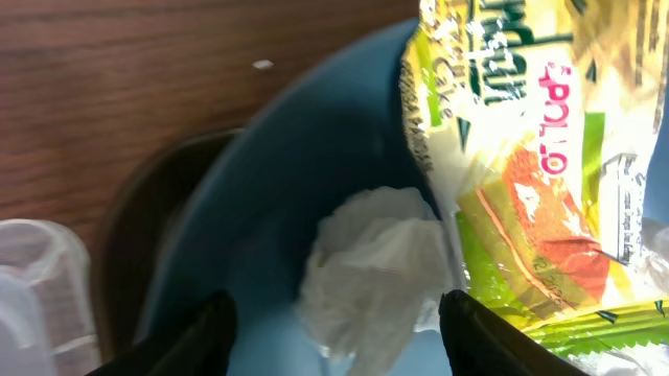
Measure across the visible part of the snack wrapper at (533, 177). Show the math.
Real size ≈ 5.3 cm
Edge pixels: (429, 177), (645, 177)
Apparent size = 645 − 429 = 216 px
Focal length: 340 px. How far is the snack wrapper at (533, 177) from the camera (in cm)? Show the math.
Distance = focal length × real size ÷ apparent size = 340 × 5.3 ÷ 216 = 8.3 cm
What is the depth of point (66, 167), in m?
0.126
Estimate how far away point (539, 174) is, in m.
0.089
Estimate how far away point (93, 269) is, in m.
0.119
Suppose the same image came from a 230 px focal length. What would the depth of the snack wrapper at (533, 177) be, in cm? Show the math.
Distance = focal length × real size ÷ apparent size = 230 × 5.3 ÷ 216 = 5.6 cm
